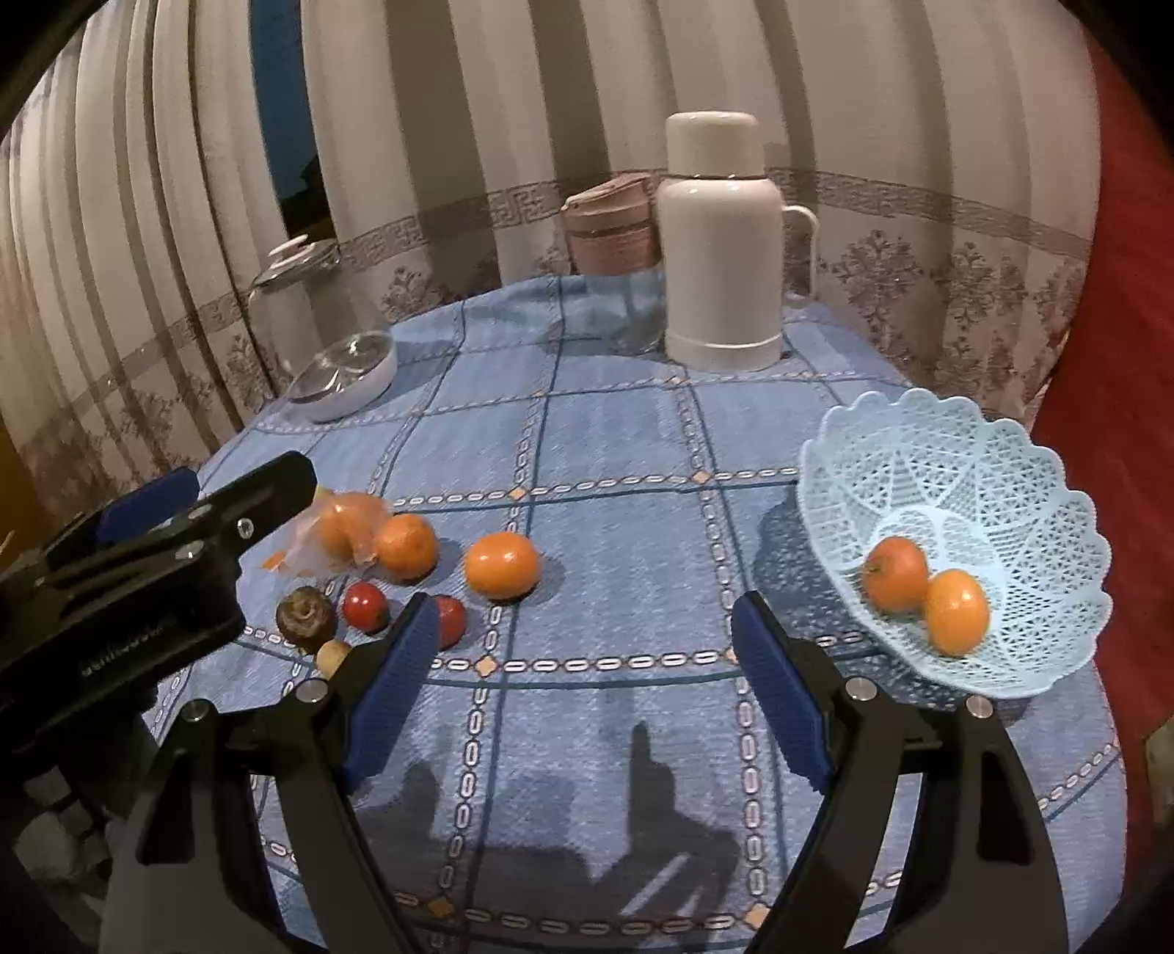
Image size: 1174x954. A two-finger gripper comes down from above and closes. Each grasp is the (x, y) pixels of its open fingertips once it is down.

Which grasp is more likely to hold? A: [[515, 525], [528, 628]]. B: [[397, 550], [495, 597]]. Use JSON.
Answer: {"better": "A", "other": "finger_hits_object"}

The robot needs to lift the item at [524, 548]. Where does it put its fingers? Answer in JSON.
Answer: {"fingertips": [[505, 629], [514, 529]]}

